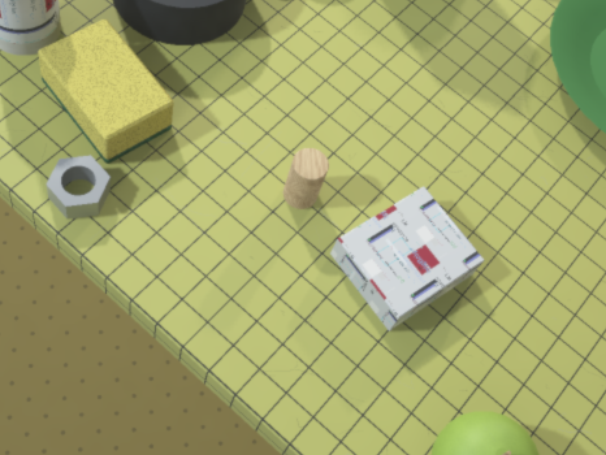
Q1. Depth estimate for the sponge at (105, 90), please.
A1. Somewhere near 26.1 inches.

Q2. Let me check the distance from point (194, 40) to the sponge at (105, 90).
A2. Roughly 4.1 inches in a straight line.

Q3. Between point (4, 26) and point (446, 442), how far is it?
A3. That's roughly 17.1 inches.

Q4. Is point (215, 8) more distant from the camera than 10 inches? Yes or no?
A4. Yes

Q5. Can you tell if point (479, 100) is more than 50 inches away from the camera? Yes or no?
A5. No

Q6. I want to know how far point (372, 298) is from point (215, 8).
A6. Straight line: 10.1 inches.

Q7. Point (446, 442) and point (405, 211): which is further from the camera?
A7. Looks like point (405, 211).

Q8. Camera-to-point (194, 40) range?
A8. That's 28.9 inches.

